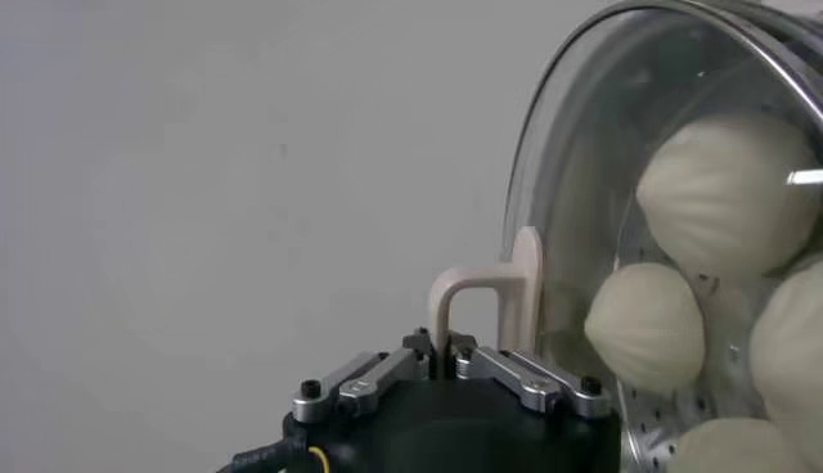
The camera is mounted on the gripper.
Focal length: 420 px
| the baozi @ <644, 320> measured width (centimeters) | 6.3 |
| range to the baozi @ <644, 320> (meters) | 0.240 |
